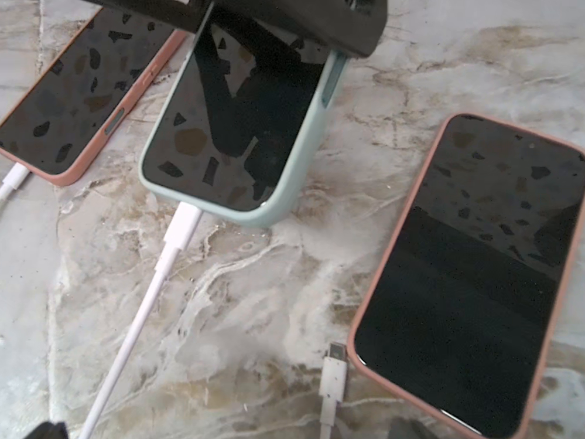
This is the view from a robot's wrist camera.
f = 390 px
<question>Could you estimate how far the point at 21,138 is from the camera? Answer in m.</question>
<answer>about 0.232 m</answer>
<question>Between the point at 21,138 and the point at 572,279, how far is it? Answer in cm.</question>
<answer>about 31.6 cm</answer>
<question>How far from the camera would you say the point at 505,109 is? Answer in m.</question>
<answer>about 0.253 m</answer>
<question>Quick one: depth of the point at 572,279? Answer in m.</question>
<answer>about 0.211 m</answer>
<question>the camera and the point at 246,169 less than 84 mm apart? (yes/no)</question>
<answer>no</answer>
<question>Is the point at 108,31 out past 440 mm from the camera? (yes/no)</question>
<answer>no</answer>
